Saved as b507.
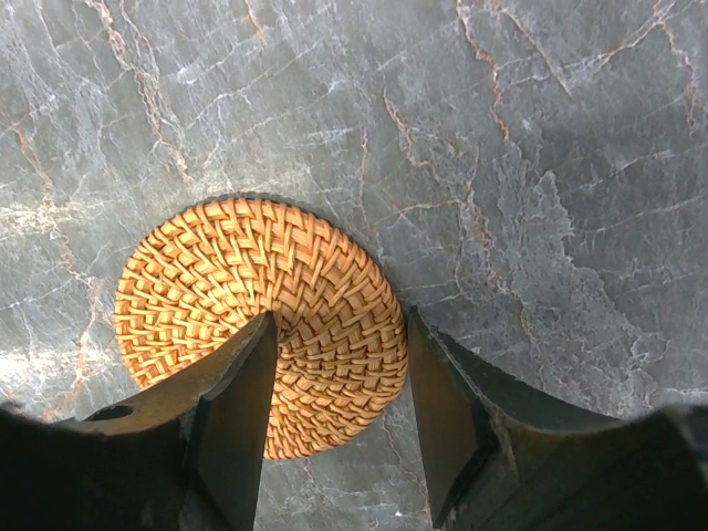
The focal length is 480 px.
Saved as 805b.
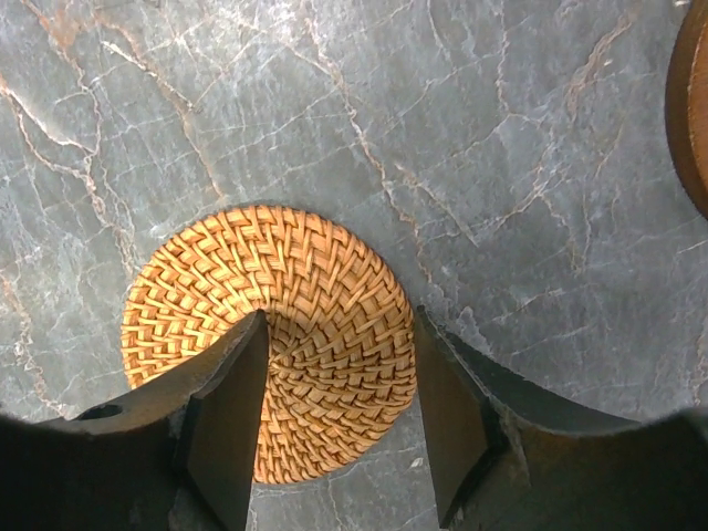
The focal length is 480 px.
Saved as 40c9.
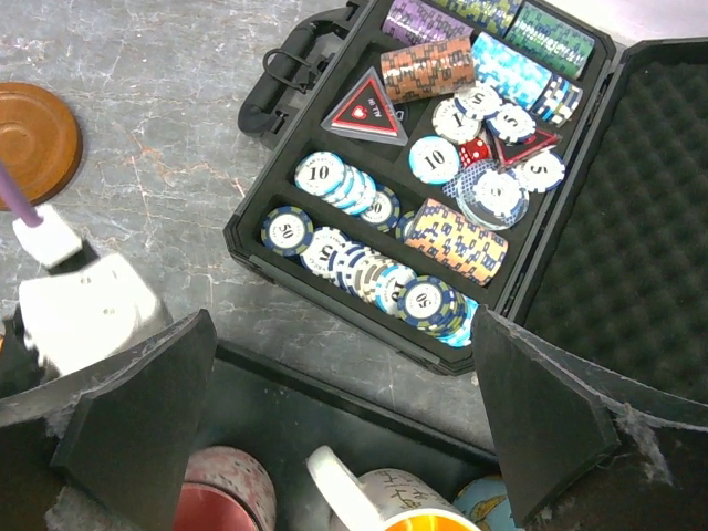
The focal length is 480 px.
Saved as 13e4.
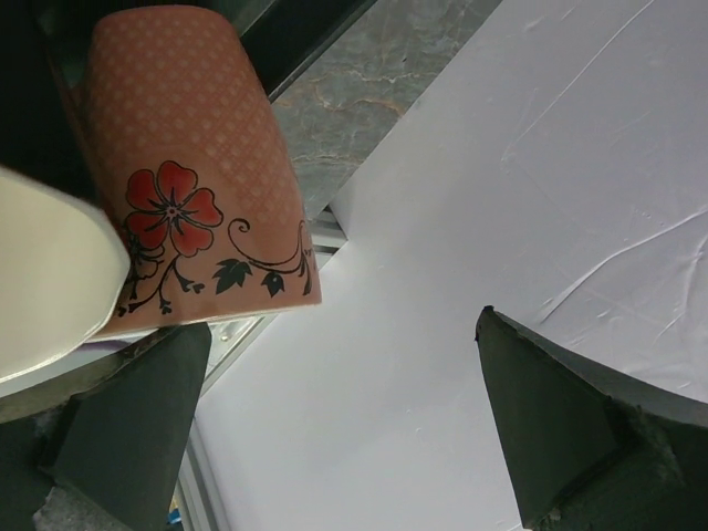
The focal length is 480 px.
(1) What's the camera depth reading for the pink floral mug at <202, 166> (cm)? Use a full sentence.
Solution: Measured from the camera, the pink floral mug at <202, 166> is 13.5 centimetres away.
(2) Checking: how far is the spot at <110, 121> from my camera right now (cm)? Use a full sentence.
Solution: From where the picture was taken, the spot at <110, 121> is about 13.4 centimetres away.
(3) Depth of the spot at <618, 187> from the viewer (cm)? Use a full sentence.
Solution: Seen from the camera, the spot at <618, 187> lies at a depth of 25.6 centimetres.
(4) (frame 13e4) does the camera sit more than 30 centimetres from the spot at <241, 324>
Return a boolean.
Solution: true
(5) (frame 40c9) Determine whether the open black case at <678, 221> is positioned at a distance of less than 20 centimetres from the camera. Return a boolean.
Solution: false
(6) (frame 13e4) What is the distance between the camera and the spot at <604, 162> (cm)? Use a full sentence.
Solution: The range from the camera to the spot at <604, 162> is 26.2 centimetres.
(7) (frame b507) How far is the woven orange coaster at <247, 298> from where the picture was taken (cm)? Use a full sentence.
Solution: The picture puts the woven orange coaster at <247, 298> at a depth of 15.0 centimetres.
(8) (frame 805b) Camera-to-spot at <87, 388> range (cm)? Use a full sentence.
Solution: The spot at <87, 388> lies at roughly 17.1 centimetres from the camera.
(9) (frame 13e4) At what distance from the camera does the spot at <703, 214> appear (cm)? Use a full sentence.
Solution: The depth at the spot at <703, 214> is 23.1 centimetres.
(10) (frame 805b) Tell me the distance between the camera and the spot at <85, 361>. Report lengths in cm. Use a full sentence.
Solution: The range from the camera to the spot at <85, 361> is 16.8 centimetres.
